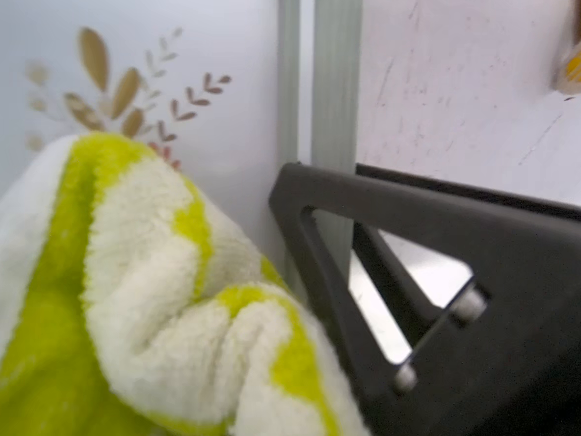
Q1. what depth is the surface at column 198, row 24 at
Use a full sentence.
A1. The camera sees the surface at column 198, row 24 at a depth of 0.100 m.

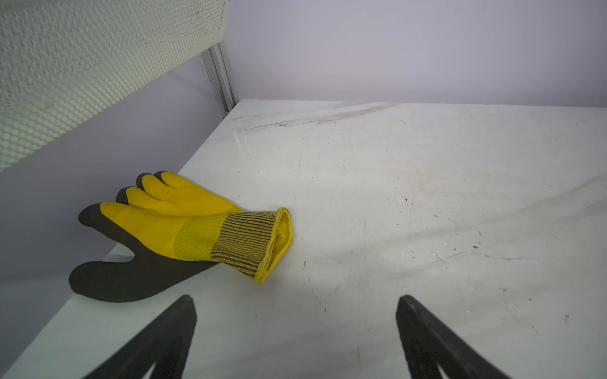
Q2. what depth is the yellow-and-black glove at column 170, row 229 at
Use a full sentence.
A2. The camera sees the yellow-and-black glove at column 170, row 229 at a depth of 0.202 m.

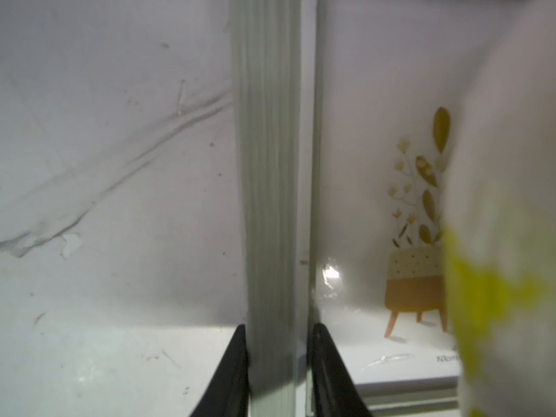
Q3. what depth is the surface at column 447, row 389 at
Use a full sentence.
A3. The camera sees the surface at column 447, row 389 at a depth of 0.111 m.

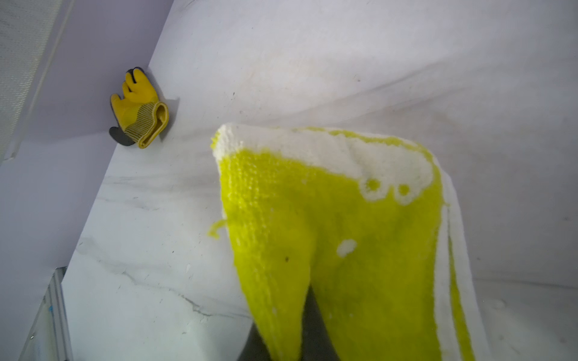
Q4. what depth is the surface at column 208, row 111 at
Use a full sentence.
A4. The camera sees the surface at column 208, row 111 at a depth of 0.274 m.

